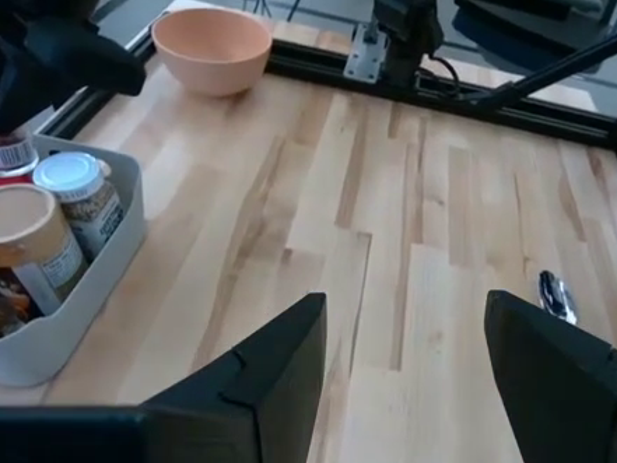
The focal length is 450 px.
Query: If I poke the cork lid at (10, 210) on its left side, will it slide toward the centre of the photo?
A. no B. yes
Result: B. yes
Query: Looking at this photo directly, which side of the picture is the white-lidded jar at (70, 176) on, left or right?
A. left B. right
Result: A. left
